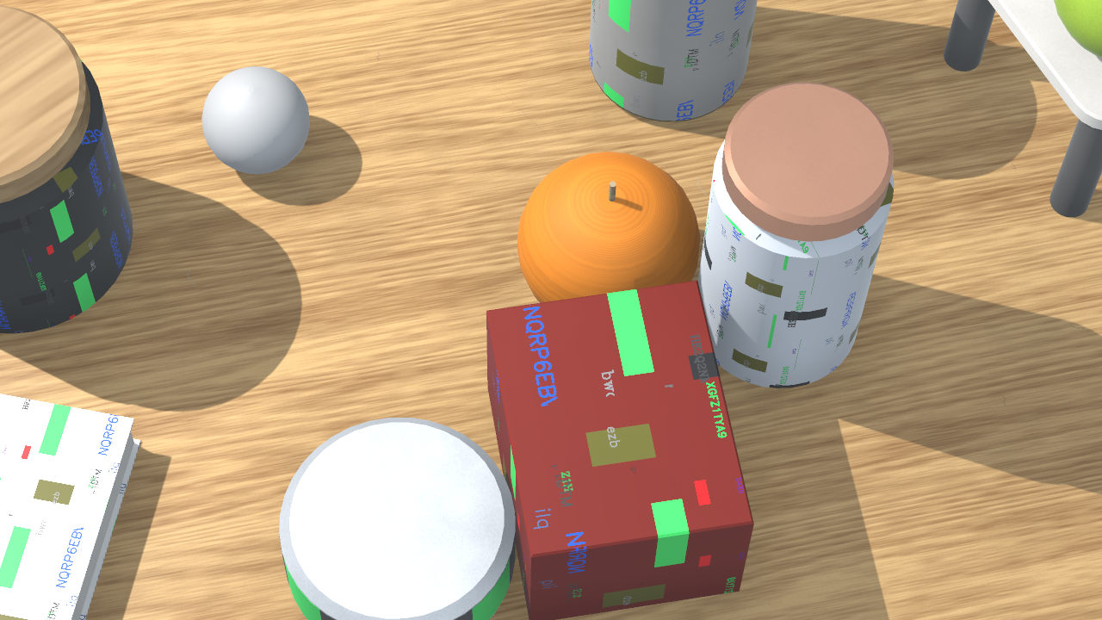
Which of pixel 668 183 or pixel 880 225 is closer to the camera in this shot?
pixel 880 225

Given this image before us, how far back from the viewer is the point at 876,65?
1.002 m

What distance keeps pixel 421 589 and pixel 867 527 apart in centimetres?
17.3

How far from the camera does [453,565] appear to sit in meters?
0.852

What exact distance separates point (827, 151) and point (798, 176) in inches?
0.59

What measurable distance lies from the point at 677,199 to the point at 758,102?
0.074 metres

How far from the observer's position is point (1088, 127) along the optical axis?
915mm

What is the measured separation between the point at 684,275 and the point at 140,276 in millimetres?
216

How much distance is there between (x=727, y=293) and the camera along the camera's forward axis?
87.8 centimetres

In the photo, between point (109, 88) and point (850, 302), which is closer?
point (850, 302)

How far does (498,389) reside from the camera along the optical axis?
865 millimetres

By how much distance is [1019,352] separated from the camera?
93.7 cm

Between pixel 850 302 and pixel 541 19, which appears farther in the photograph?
pixel 541 19

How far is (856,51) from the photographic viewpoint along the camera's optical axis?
1006mm

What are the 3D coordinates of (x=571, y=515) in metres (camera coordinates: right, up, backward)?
(0.007, -0.071, -0.832)

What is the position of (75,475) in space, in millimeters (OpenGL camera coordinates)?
(-175, -61, -884)

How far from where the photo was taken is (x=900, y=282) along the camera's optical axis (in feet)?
3.122
